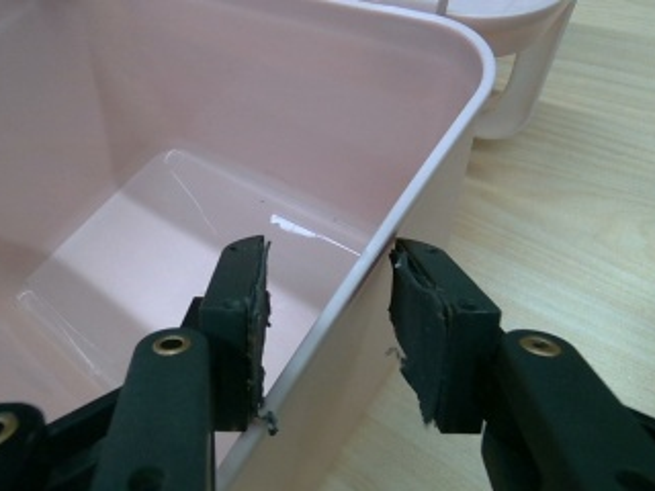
Input: Quick one: depth of point [82, 436]? No need to be exact. Reply in plain English.
Output: The range from the camera to point [82, 436] is 59 millimetres.
Input: Depth reading at point [477, 273]? No need to be exact. Reply in plain English.
Output: The depth of point [477, 273] is 227 millimetres.
Input: Point [244, 305] from point [477, 273], distance? No need to be exact. Reply in plain English.
Output: As the crow flies, point [244, 305] to point [477, 273] is 179 millimetres.
Input: which one is more distant point [383, 103] or point [293, 262]
Reply in plain English.
Output: Checking point [383, 103] against point [293, 262], the farther from the camera turns out to be point [293, 262].
Input: How far is point [58, 391] to point [383, 103]? No need to be exact. Reply in plain English.
Output: The estimated distance from point [383, 103] to point [58, 391] is 209 millimetres.
Input: Is point [238, 43] nearer than 300 millimetres to the camera or not? Write 1 for yes and 0 for no.
Output: 1
